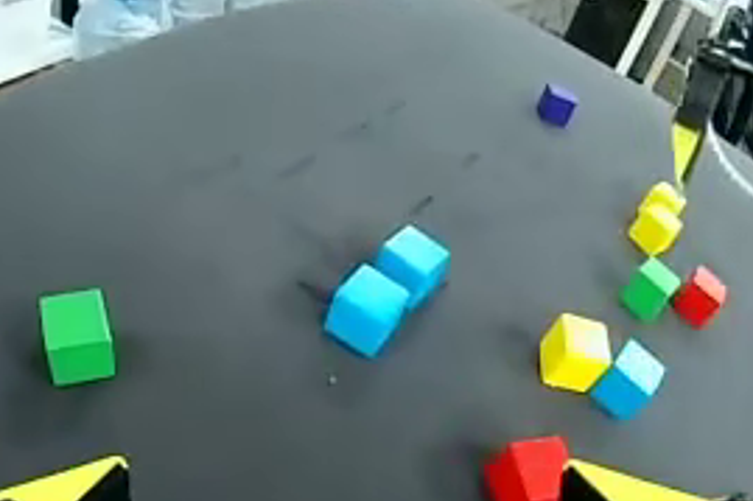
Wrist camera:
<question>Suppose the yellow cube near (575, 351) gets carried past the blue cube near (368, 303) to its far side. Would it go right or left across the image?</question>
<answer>left</answer>
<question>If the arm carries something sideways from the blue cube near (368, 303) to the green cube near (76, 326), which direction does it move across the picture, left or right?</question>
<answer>left</answer>
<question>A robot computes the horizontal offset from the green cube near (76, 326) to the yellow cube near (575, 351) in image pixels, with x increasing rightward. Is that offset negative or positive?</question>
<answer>positive</answer>
